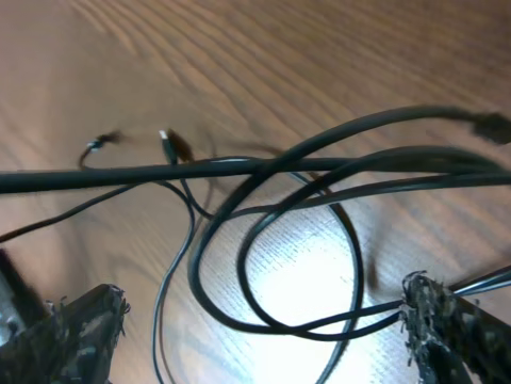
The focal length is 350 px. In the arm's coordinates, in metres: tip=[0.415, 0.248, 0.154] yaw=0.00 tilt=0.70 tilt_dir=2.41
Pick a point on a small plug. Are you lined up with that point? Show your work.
Small plug: at (495, 127)
Spot straight below the gripper: (380, 246)
Error right in the image ≈ 0.064 m
Error up in the image ≈ 0.073 m
Image right, in the arm's axes = (cos(yaw), sin(yaw)) = (cos(0.00), sin(0.00)) = (1.000, 0.000)
Image up, in the arm's axes = (-sin(yaw), cos(yaw)) = (0.000, 1.000)
Move = error right × image right + error up × image up = 0.064 × (1.000, 0.000) + 0.073 × (0.000, 1.000) = (0.064, 0.073) m
Target = tip + move = (0.415, 0.248) + (0.064, 0.073) = (0.479, 0.321) m
Distance to move = √(0.064² + 0.073²) = 0.097 m
Lined up (within 0.02 m)? 0.097 ≥ 0.02, so no
